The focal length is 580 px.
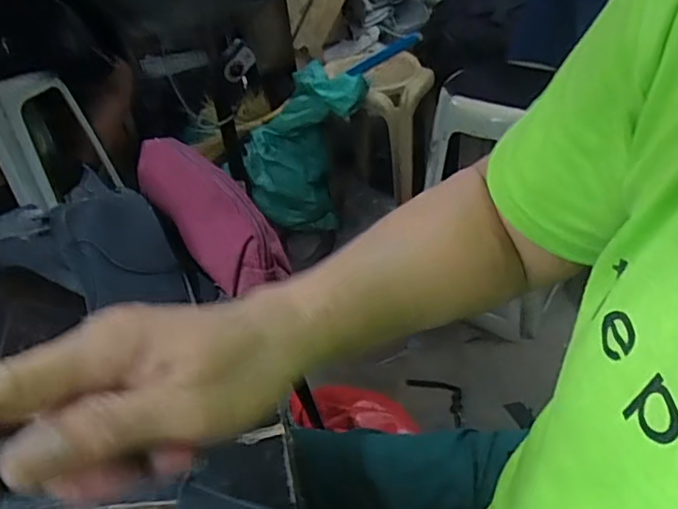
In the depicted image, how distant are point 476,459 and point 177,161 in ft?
1.261

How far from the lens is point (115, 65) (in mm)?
1905

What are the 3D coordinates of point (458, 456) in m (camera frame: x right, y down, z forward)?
(0.094, 0.159, 0.455)

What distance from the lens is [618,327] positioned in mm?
224

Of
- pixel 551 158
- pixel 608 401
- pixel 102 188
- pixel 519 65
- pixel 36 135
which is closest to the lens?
pixel 608 401

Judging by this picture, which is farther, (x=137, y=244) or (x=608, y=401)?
(x=137, y=244)

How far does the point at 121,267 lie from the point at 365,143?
52.38 inches

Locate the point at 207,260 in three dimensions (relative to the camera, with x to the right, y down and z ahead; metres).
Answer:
(-0.113, 0.005, 0.512)

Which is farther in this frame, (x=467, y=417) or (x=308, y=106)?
(x=308, y=106)

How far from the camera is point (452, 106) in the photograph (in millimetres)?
1144

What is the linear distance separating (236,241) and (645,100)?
336 mm

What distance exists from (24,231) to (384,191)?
4.333 ft

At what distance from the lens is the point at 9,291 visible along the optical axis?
54.6 centimetres

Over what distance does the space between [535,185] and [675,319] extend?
123 millimetres

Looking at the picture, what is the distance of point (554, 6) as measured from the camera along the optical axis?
110.8 centimetres

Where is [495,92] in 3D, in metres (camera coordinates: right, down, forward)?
(0.305, -0.318, 1.127)

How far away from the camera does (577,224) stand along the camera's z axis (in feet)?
0.986

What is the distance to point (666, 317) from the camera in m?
0.202

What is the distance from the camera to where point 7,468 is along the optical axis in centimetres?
18.3

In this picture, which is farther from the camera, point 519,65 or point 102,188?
point 519,65

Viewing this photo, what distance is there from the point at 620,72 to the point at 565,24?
1.023m

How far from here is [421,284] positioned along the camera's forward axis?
0.330 meters

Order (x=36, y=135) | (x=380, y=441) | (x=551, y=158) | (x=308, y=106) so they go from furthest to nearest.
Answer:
(x=36, y=135) > (x=308, y=106) > (x=380, y=441) > (x=551, y=158)
